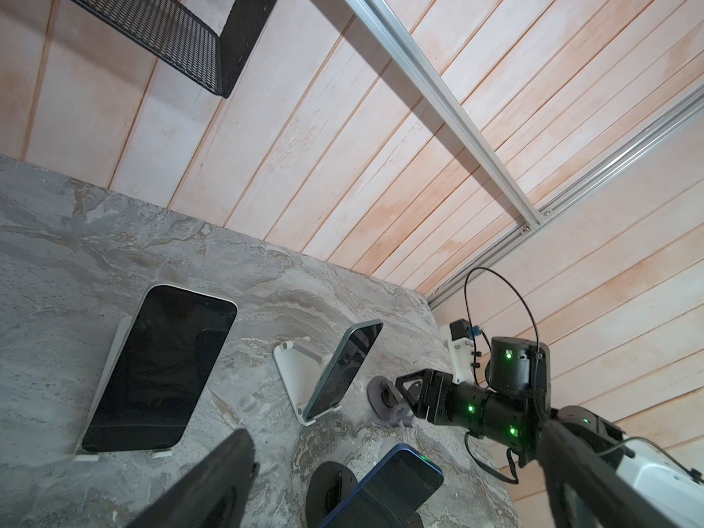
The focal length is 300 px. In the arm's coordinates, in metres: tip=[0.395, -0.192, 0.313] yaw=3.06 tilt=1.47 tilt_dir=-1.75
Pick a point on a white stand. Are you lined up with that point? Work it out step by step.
White stand: at (303, 360)
Spot straight below the gripper: below the picture
Error right in the picture: about 0.079 m
Error up in the picture: about 0.254 m
Picture right, in the arm's axes = (cos(yaw), sin(yaw)) = (cos(3.06), sin(3.06)) = (-0.997, 0.082)
Picture up, in the arm's axes = (-sin(yaw), cos(yaw)) = (-0.082, -0.997)
Move = error right * picture right + error up * picture up = 0.079 * (-0.997, 0.082) + 0.254 * (-0.082, -0.997) = (-0.100, -0.247) m
New position = tip + move = (0.395, -0.192) + (-0.100, -0.247) = (0.295, -0.439) m
Length of the move = sqrt((-0.100)^2 + (-0.247)^2) = 0.266 m
Lined up (within 0.02 m)? 0.266 >= 0.02, so no
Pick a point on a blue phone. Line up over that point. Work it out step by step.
Blue phone: at (405, 477)
Spot straight below the gripper: below the picture
Error right in the picture: about 0.175 m
Error up in the picture: about 0.093 m
Picture right, in the arm's axes = (cos(yaw), sin(yaw)) = (cos(3.06), sin(3.06)) = (-0.997, 0.082)
Picture up, in the arm's axes = (-sin(yaw), cos(yaw)) = (-0.082, -0.997)
Move = error right * picture right + error up * picture up = 0.175 * (-0.997, 0.082) + 0.093 * (-0.082, -0.997) = (-0.182, -0.078) m
New position = tip + move = (0.395, -0.192) + (-0.182, -0.078) = (0.213, -0.270) m
Length of the move = sqrt((-0.182)^2 + (-0.078)^2) = 0.198 m
Lined up already (within 0.02 m)? 0.198 >= 0.02, so no
